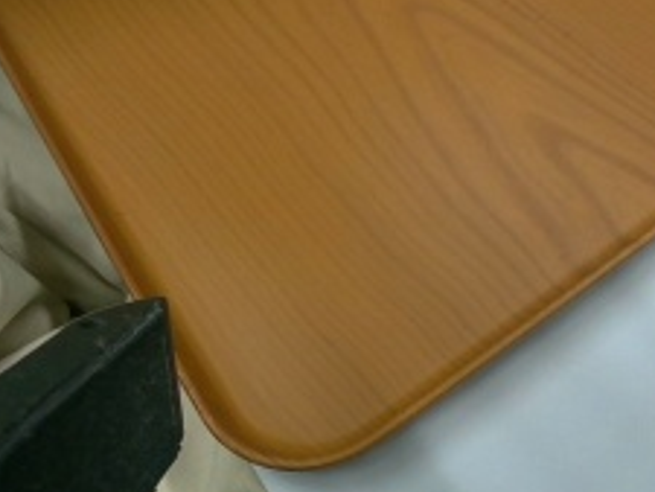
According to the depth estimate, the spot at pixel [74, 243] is 11.5 in from the camera.
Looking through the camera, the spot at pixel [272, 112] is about 9.5 in away.
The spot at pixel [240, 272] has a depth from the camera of 8.2 in.
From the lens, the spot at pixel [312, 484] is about 6.8 in away.
